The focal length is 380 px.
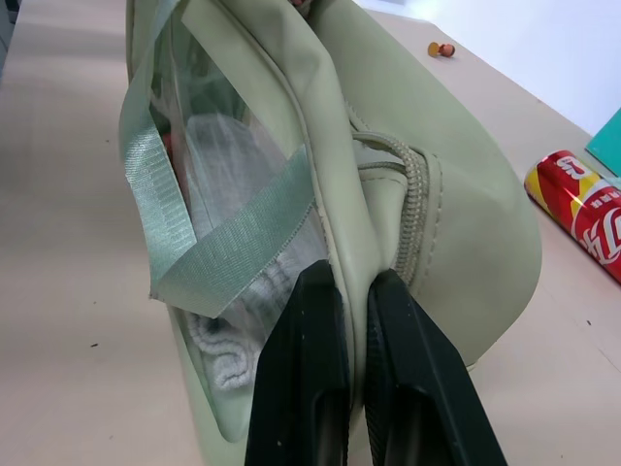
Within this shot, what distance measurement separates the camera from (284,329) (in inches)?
2.68

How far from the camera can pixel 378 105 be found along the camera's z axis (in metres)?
0.117

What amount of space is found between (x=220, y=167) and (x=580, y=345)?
27.3 cm

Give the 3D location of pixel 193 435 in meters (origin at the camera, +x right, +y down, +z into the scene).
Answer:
(-0.050, 0.090, 0.170)

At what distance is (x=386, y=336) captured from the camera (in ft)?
0.214

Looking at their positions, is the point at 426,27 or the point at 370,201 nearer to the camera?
the point at 370,201

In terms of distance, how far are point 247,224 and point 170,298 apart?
42 mm

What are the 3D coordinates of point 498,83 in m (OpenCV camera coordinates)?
(0.341, -0.263, 0.672)

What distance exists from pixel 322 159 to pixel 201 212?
0.093 metres

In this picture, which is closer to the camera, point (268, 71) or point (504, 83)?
point (268, 71)

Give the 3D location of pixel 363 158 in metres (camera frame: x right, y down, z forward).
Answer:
(0.016, -0.020, 0.103)

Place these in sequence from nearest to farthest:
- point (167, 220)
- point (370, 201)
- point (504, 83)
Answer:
point (370, 201) → point (167, 220) → point (504, 83)

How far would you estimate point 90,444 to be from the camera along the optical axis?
158 mm

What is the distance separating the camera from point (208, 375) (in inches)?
6.77

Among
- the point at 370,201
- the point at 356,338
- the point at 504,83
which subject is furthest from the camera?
the point at 504,83

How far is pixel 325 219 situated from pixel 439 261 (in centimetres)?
3.9

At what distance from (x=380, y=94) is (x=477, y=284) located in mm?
64

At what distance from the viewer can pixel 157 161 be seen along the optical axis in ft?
0.567

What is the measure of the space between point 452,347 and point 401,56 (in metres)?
0.096

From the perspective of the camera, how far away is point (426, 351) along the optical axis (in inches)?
2.50

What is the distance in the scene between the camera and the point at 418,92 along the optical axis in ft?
0.387

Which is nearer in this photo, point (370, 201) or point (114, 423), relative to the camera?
point (370, 201)

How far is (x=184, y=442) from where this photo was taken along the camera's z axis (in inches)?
6.60
